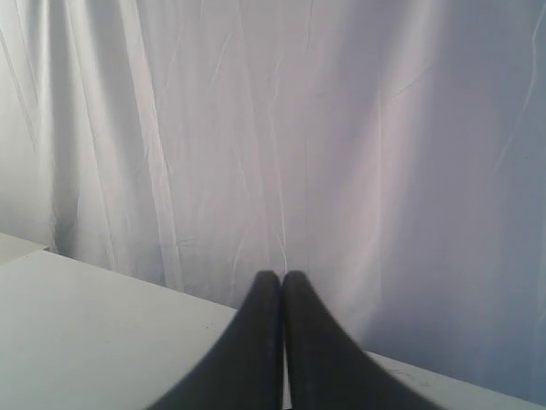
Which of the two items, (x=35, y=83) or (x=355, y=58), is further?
(x=35, y=83)

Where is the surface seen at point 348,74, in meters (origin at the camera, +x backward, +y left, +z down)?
(-0.788, -0.134, -0.230)

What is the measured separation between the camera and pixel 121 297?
101.4cm

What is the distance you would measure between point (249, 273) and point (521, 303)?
21.27 inches

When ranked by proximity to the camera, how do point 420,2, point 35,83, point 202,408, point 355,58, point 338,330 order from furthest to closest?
point 35,83, point 355,58, point 420,2, point 338,330, point 202,408

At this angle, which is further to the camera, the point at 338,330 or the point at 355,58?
the point at 355,58

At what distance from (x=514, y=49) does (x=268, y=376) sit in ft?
2.355

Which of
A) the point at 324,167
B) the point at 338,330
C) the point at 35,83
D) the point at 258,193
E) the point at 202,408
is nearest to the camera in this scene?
the point at 202,408

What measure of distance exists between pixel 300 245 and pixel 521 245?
398 millimetres

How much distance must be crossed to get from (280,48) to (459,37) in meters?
0.320

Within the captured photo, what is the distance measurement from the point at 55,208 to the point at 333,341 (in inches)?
59.57

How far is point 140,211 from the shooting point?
1193mm

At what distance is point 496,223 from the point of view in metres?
0.724

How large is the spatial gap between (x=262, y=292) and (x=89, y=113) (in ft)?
4.066

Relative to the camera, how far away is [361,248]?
860 mm

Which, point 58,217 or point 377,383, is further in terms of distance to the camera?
point 58,217

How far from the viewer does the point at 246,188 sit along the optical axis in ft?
3.195

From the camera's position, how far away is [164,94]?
104.0cm

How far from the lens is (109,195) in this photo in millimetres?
1251

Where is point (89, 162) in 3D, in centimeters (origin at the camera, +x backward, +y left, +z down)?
(-126.5, 51.5, -12.0)

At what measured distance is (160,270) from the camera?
1.207 metres

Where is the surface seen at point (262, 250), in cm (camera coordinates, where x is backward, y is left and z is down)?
(-99.4, 2.4, 9.9)

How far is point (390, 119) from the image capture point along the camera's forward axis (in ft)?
2.518
